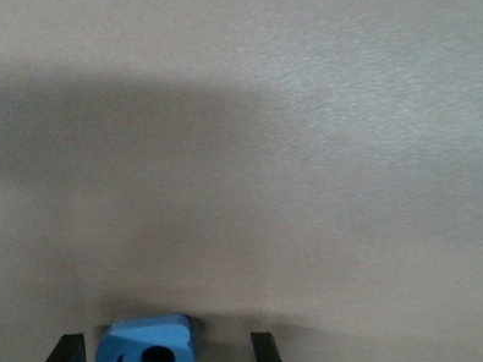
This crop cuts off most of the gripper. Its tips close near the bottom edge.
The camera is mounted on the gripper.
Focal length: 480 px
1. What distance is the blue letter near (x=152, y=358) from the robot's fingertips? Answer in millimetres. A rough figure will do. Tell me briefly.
It's 7 mm.
